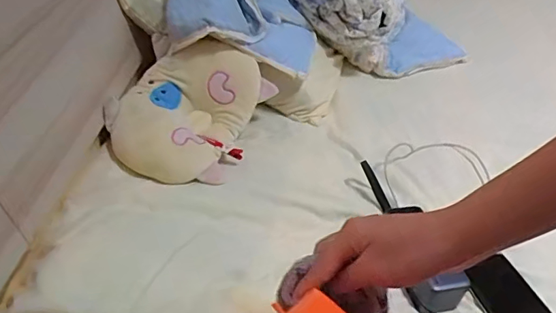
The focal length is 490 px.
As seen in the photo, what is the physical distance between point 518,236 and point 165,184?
45.9 cm

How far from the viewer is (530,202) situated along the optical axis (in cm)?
29.8

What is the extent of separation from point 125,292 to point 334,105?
48.0cm

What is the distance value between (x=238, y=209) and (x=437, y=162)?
332 millimetres

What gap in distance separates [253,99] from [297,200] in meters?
0.180

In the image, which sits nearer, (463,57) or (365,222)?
(365,222)

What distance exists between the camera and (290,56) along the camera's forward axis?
0.768m

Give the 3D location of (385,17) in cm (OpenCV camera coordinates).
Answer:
(19.0, -24.5, 85.2)

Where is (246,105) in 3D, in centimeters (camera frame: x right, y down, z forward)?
(-4.7, -7.7, 73.9)

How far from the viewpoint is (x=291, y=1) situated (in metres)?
0.863

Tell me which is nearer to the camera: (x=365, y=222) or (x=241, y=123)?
(x=365, y=222)

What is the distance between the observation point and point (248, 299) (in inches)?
20.48

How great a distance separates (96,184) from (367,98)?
0.501m

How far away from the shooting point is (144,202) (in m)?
0.623

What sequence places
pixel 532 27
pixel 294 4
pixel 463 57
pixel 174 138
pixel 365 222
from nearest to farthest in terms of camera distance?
pixel 365 222 < pixel 174 138 < pixel 294 4 < pixel 463 57 < pixel 532 27

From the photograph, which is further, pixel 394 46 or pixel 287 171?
pixel 394 46

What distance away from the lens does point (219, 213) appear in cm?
62.0

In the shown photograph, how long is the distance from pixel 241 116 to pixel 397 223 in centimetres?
43.6

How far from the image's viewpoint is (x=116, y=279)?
51.2cm

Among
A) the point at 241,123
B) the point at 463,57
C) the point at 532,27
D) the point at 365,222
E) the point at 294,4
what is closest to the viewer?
the point at 365,222

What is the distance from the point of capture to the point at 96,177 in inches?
25.13

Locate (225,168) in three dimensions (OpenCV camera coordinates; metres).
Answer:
(-0.074, 0.017, 0.685)

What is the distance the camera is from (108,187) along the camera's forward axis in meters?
0.633
